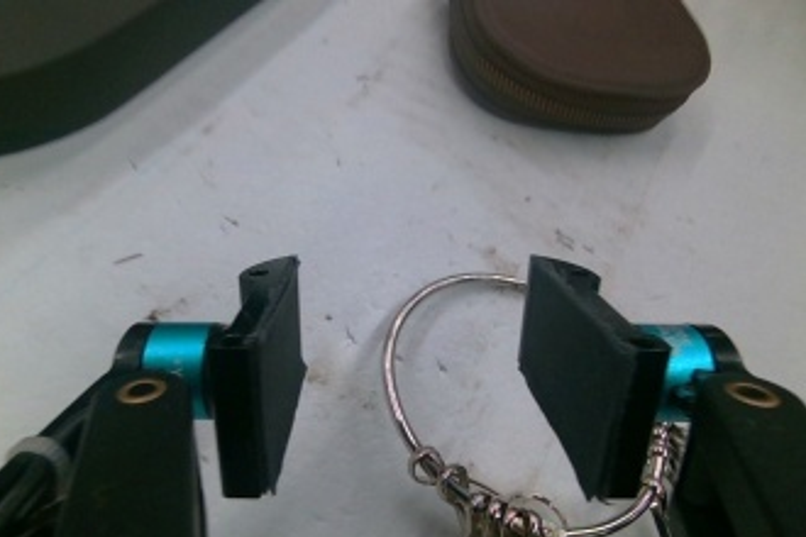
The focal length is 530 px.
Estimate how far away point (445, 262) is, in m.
0.19
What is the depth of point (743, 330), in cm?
19.6
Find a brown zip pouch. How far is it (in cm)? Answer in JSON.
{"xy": [592, 67], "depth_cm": 20.3}
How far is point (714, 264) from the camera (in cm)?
20.8
